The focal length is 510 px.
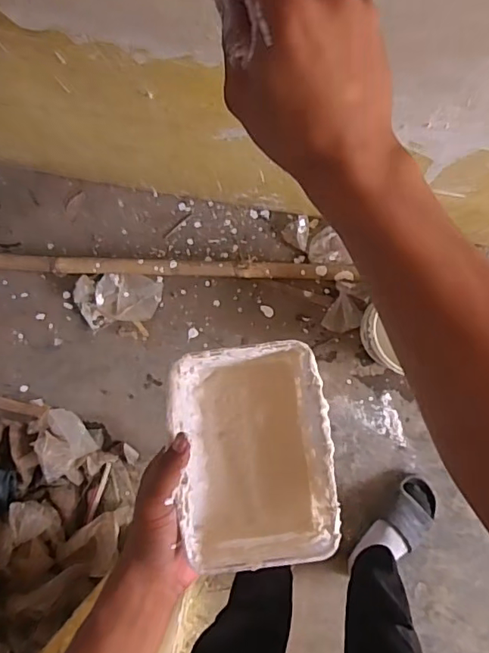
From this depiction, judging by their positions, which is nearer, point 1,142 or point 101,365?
point 1,142

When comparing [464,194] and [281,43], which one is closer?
[281,43]

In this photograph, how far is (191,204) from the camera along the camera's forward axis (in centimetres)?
116.4

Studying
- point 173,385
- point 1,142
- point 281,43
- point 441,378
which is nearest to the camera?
point 281,43

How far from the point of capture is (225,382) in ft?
1.522

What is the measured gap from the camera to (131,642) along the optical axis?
37.8cm

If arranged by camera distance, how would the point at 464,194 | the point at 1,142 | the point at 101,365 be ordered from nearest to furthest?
the point at 464,194 → the point at 1,142 → the point at 101,365

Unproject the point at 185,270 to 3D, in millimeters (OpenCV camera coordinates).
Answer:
(-127, -121, 1103)

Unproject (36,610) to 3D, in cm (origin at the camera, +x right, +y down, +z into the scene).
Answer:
(-41.0, 55.9, 100.3)

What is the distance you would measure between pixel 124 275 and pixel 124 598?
838 mm

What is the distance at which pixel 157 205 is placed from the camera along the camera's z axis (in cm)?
116.1

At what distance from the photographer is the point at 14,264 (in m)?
1.188

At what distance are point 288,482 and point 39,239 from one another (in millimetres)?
963

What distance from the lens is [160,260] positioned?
1.111 meters

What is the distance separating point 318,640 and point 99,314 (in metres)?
0.865

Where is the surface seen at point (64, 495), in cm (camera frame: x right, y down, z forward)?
(-39.7, 37.2, 112.4)

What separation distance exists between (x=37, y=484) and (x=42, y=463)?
0.078m

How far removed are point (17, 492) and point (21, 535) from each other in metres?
0.107

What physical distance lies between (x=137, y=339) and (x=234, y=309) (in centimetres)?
23.3

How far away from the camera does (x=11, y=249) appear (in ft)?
3.882

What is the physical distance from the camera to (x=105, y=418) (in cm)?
116.3

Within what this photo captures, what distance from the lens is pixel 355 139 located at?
0.828ft

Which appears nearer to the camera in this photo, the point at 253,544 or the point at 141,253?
the point at 253,544
